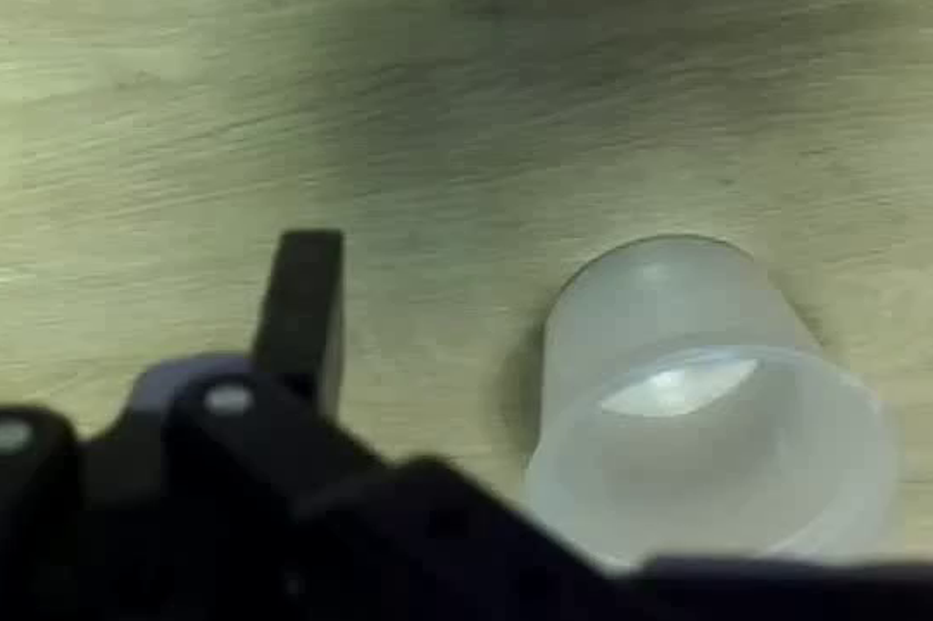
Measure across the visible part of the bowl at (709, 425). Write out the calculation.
Physical size: about 10.0 cm
Opposite edges: (538, 400), (880, 400)
Size in pixels = 880 - 538 = 342 px
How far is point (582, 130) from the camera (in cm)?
39.9
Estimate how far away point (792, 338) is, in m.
0.373
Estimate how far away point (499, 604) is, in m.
0.083
